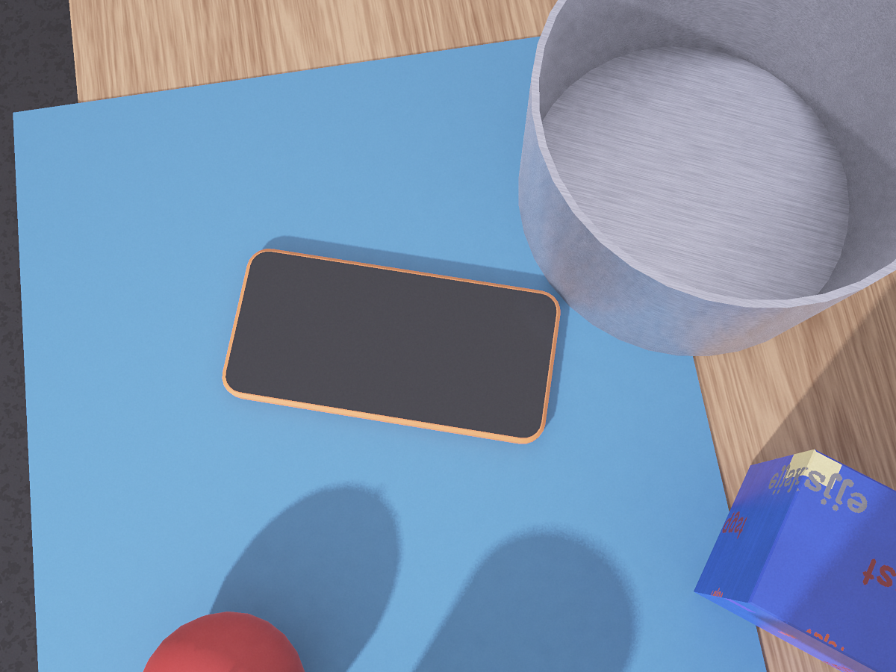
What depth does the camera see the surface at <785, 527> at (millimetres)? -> 314 millimetres
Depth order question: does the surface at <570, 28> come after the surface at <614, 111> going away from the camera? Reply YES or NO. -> NO
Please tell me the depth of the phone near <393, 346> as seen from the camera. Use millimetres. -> 395 millimetres
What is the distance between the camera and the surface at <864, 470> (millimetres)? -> 391 millimetres
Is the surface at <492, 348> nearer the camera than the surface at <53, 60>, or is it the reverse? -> The surface at <492, 348>
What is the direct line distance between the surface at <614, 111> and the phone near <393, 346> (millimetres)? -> 163 millimetres
